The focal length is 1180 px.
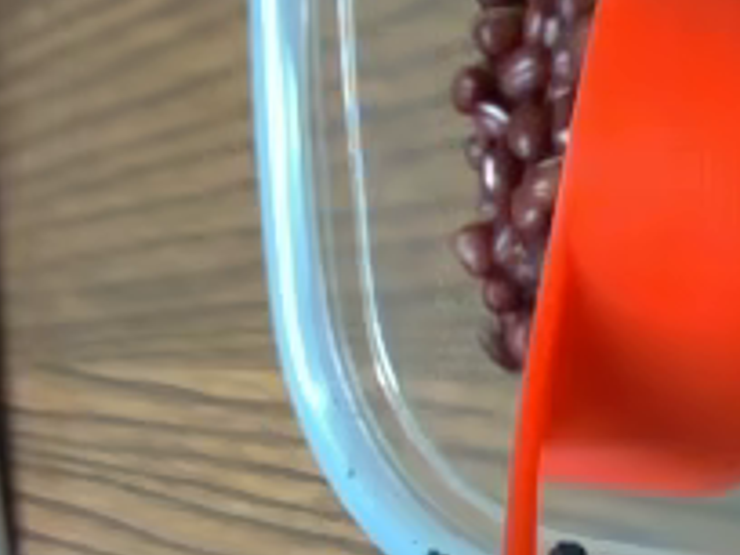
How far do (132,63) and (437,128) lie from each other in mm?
95

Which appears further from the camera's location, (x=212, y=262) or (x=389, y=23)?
(x=212, y=262)

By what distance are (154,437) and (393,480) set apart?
0.513 feet

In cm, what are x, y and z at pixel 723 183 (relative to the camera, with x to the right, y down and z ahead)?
(3.4, -0.9, 11.0)

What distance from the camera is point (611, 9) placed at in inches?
4.58

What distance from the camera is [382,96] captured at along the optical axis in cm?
23.5

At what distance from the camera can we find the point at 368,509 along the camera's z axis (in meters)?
0.143

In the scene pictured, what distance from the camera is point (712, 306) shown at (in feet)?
0.364

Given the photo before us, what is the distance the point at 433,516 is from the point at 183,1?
169 millimetres

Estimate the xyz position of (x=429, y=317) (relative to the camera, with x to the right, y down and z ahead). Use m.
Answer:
(0.012, 0.008, 0.230)

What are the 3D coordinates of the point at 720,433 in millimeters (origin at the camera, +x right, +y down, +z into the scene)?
(36, 16, 116)

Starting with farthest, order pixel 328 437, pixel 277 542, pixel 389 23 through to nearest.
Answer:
pixel 277 542, pixel 389 23, pixel 328 437

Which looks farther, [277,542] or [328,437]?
[277,542]

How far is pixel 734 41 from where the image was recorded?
11.4 centimetres

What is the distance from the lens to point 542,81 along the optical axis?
0.542 feet

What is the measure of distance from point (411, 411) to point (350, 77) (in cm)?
9.7

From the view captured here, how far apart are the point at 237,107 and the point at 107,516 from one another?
4.29 inches

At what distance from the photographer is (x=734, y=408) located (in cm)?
11.5

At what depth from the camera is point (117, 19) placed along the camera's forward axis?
291mm

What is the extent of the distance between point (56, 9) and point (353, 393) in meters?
0.194

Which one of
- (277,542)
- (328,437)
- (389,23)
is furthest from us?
(277,542)

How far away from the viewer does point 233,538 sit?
10.74 inches
